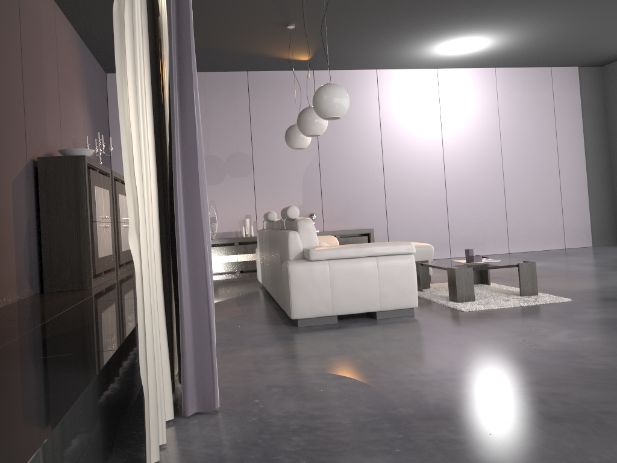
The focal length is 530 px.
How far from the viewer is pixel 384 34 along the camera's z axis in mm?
6705

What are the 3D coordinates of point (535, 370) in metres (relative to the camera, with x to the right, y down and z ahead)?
(1.02, 0.74, 2.39)

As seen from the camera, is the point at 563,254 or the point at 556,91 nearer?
the point at 563,254

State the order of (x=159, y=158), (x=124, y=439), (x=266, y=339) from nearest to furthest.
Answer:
(x=124, y=439) < (x=159, y=158) < (x=266, y=339)

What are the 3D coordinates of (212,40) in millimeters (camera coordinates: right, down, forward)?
(-1175, -2009, 6523)

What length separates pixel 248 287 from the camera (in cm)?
618

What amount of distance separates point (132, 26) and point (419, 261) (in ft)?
12.7

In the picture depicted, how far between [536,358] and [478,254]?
6083 mm

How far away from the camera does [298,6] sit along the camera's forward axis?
18.6 feet

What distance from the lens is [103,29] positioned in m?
5.95

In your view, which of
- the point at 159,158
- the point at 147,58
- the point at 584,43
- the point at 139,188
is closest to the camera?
the point at 139,188

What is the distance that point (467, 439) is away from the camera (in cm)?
172

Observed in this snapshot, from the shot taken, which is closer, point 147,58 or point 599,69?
point 147,58

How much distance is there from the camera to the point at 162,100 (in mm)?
2562

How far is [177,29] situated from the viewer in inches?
82.9

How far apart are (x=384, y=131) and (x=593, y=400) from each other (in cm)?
655

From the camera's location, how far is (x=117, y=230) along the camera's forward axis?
5.53m

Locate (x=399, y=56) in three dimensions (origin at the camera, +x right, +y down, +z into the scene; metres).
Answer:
(1.30, -2.14, 7.66)

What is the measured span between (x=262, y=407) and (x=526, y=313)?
2270mm

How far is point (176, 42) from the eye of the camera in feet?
6.92

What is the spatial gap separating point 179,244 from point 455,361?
4.83 ft

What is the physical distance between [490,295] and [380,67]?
15.4ft

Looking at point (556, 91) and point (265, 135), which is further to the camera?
point (556, 91)
